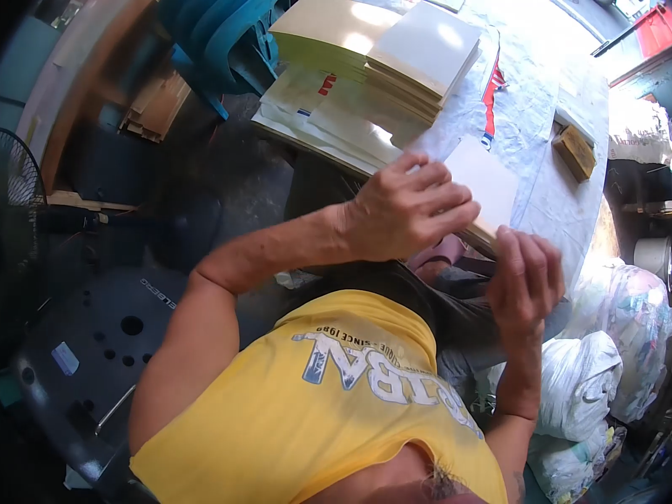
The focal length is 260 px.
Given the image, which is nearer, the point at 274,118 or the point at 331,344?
the point at 331,344

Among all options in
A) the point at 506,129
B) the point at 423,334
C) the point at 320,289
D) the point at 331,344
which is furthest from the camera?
the point at 320,289

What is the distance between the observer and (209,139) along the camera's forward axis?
113.6 centimetres

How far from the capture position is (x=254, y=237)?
0.292 meters

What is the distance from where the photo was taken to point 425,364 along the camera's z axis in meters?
0.345

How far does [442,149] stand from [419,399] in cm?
31.2

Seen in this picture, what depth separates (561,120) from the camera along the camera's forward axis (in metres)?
0.272

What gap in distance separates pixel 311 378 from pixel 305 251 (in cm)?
12.7

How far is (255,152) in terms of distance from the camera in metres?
1.129

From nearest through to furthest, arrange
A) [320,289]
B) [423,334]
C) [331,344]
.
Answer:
1. [331,344]
2. [423,334]
3. [320,289]

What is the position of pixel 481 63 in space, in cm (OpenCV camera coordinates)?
(23.7, -31.1, 29.0)

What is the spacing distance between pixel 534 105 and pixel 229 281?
546mm

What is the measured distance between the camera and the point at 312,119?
31.8 cm

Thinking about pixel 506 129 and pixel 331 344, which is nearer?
pixel 331 344

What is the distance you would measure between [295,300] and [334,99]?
385 millimetres

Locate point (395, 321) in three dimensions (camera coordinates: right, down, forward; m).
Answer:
(0.094, 0.112, 0.393)

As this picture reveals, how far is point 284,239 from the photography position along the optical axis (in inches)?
10.84

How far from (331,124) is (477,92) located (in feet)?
0.774

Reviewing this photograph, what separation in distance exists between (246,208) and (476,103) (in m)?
1.047

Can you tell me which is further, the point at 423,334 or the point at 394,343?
the point at 423,334

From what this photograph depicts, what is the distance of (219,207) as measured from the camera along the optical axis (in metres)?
1.132

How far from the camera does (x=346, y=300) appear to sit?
423 millimetres

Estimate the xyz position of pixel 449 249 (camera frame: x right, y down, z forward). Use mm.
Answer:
(349, -7, 741)
